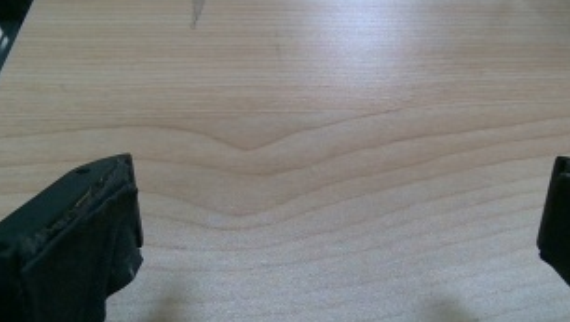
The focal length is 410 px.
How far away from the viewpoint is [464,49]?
0.563ft

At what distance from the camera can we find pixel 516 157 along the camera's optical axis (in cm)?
13.8

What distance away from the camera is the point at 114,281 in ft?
0.266

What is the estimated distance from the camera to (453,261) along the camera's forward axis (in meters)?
0.115

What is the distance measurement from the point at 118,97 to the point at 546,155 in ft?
0.507

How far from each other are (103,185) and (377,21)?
0.146 meters

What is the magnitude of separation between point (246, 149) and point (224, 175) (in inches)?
0.49

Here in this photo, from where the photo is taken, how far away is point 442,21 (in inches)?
7.18

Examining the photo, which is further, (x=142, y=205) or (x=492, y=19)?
(x=492, y=19)

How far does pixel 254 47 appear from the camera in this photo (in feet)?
0.552

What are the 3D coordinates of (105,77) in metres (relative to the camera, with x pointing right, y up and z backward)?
(-0.068, 0.032, -0.156)

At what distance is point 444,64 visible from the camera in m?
0.165

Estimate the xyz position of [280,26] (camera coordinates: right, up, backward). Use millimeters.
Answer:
(-2, 58, -176)

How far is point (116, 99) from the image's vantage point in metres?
0.149

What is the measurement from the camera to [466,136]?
0.143 m

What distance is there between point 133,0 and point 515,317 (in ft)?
0.625

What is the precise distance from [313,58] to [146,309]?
4.37 inches

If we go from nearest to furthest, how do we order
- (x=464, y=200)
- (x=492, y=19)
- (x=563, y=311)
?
(x=563, y=311) → (x=464, y=200) → (x=492, y=19)

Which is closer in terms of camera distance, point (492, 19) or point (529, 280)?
point (529, 280)

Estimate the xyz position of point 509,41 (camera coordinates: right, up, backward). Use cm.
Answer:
(10.0, 5.3, -17.5)

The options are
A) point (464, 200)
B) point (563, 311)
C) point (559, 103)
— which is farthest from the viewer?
point (559, 103)

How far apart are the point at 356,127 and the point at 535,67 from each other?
0.087 meters

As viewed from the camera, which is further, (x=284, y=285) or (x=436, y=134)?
(x=436, y=134)
